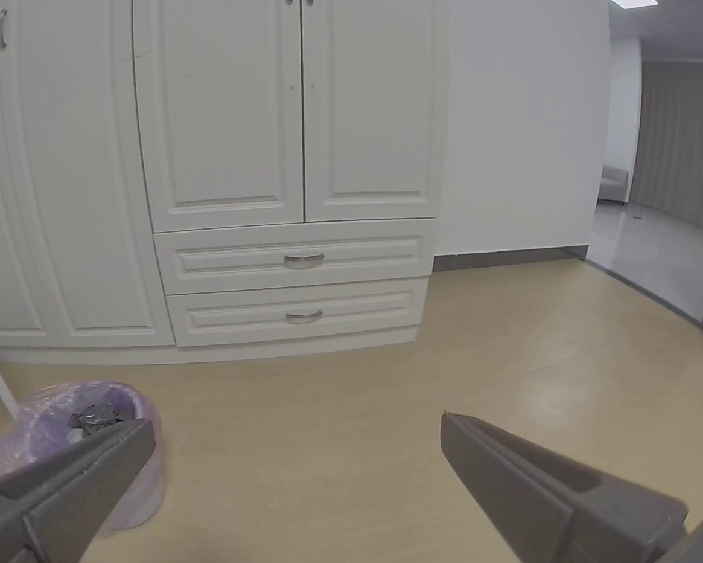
Query: what depth is pixel 356,357 at
(in cm) Roughly is fine. Say it as you would aloud.
Result: one hundred three centimetres
Query: From where the camera stands, is pixel 396,350 or pixel 381,437 closer?
Result: pixel 381,437
Query: Are the camera and pixel 326,410 separated by more than 100 centimetres? True or false?
Result: false
Query: How far does the camera sit from pixel 508,423? (in cm) Roughly is fine. Say it as you would aloud.
Result: eighty centimetres
Query: Range to pixel 92,295? (in cm) Roughly is fine. Say it as you would aloud.
Result: seventy centimetres
Query: Distance of pixel 115,377 from the lens? (in cm) Roughly is fine. Say it as you would aloud.
Result: seventy-eight centimetres
